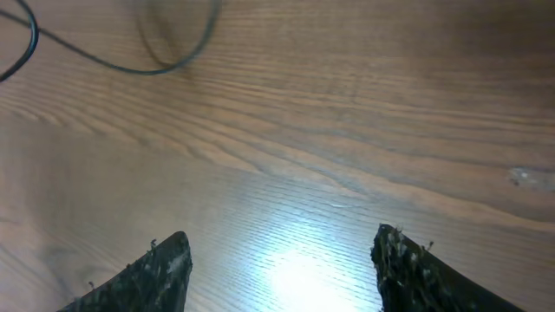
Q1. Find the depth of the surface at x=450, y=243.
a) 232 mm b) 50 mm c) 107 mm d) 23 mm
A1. a

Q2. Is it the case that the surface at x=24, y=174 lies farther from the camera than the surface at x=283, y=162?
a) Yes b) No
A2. a

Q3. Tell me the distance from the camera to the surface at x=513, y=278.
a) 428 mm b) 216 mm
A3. b

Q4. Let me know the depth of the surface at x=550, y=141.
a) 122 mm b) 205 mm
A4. b

